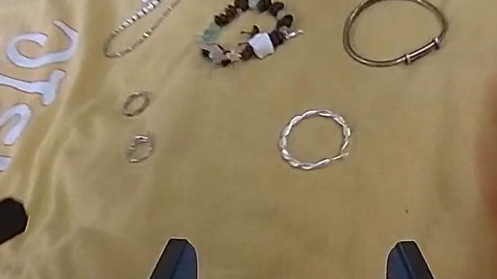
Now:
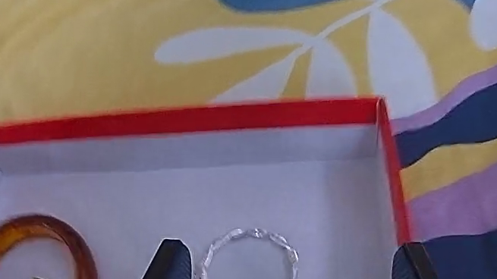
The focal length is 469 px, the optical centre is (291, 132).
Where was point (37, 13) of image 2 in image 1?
out of view
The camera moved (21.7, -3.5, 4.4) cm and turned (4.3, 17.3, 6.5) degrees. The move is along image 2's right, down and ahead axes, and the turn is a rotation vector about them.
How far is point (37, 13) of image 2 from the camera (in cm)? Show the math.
Same point in image 1: out of view, so can't triangulate
Depth by eye ≈ 31.8 cm
